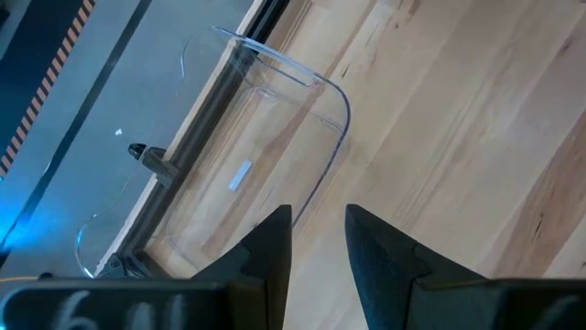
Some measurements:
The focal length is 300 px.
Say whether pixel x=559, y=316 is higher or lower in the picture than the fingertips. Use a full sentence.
In the picture, pixel x=559, y=316 appears lower than the fingertips.

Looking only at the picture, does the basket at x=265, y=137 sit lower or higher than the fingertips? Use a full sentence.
In the picture, the basket at x=265, y=137 appears higher than the fingertips.

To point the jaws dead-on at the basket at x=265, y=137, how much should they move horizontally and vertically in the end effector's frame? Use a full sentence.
The in-plane displacement from the gripper axis to the basket at x=265, y=137 amounts to 4.5 cm left and 3.1 cm down.

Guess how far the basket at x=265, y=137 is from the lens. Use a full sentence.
As far as I can tell, the basket at x=265, y=137 is 34.7 cm from the camera.

